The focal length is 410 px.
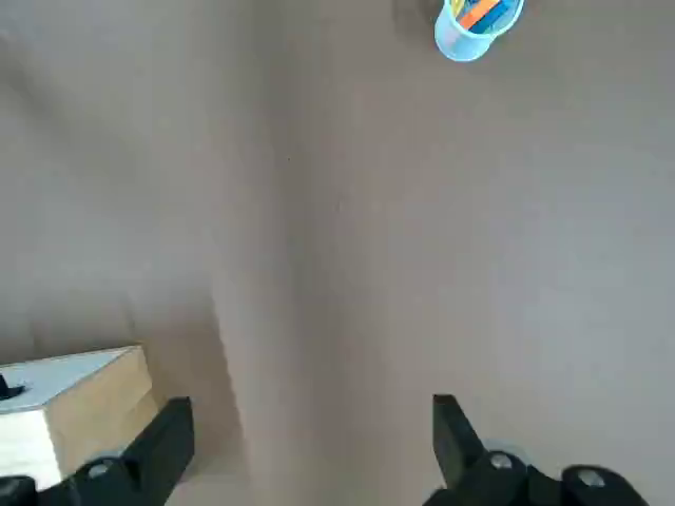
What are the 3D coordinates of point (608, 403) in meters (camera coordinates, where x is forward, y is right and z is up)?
(0.621, 0.413, -0.228)

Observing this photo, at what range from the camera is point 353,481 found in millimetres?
669

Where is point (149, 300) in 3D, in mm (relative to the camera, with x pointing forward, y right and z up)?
(649, -303, -74)

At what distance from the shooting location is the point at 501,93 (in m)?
0.567

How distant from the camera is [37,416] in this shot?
45.8cm

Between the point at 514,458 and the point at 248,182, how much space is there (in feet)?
1.860

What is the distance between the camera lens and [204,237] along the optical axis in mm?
627

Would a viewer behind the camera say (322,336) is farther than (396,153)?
Yes

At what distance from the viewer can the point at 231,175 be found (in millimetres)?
610

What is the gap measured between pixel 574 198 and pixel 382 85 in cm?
31.8

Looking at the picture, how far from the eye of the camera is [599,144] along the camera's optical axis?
1.865ft

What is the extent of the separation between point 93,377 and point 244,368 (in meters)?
0.210

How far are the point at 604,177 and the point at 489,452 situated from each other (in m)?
0.605

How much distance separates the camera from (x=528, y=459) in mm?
643

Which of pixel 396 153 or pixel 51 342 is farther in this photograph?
pixel 51 342

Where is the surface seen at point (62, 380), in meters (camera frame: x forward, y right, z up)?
(0.542, -0.370, -0.168)

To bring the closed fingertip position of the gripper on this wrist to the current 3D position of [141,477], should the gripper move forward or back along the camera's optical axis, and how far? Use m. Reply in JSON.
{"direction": "back", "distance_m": 0.051}

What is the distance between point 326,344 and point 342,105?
0.358m

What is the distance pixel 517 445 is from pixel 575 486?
65.0 cm

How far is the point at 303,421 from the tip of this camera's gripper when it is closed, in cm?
55.0

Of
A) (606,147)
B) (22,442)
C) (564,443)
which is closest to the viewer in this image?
(22,442)

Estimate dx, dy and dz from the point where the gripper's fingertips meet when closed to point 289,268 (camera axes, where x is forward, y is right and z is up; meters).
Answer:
(0.469, -0.067, 0.034)

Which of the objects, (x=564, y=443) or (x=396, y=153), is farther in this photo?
(x=564, y=443)

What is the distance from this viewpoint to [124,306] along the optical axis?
0.653 m

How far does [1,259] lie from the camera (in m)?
0.658

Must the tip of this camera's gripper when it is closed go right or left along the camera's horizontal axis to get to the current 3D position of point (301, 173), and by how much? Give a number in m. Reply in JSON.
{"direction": "left", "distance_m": 0.047}

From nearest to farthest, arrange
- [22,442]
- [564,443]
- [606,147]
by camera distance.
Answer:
[22,442], [606,147], [564,443]
